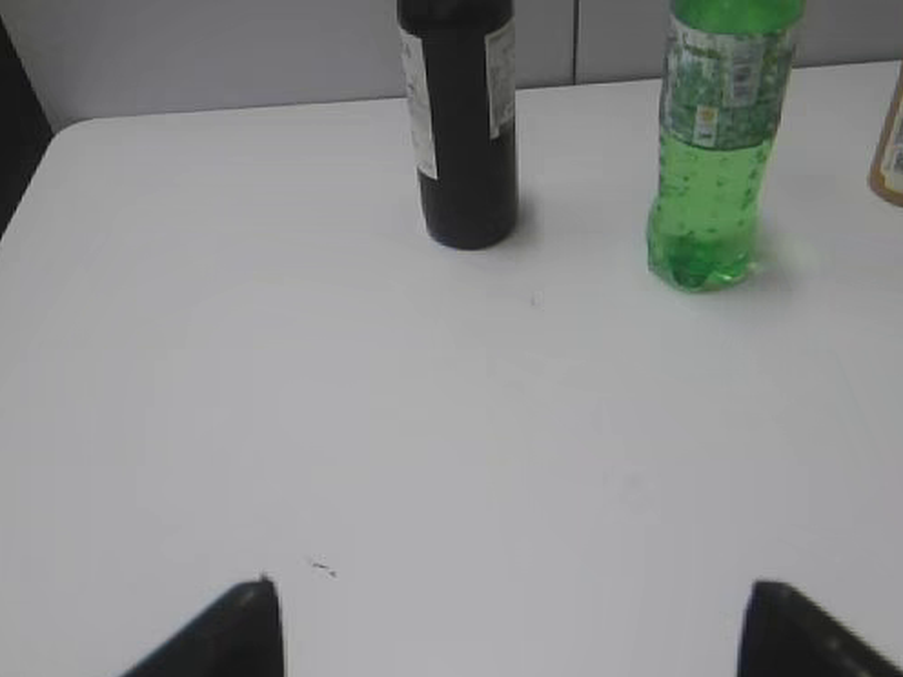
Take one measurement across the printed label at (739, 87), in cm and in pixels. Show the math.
Actual size ~ 5.3 cm
Edges: (665, 82), (783, 91)
Size in the image = sqrt((783 - 665)**2 + (91 - 82)**2) = 118 px
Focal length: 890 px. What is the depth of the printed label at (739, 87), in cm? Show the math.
Depth = focal length * actual size / size in the image = 890 * 5.3 / 118 = 40.0 cm
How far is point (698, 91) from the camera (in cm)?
40.8
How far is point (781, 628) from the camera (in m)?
0.105
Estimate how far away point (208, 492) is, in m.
0.400
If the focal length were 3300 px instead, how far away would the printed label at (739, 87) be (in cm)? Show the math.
Depth = focal length * actual size / size in the image = 3300 * 5.3 / 118 = 148.2 cm
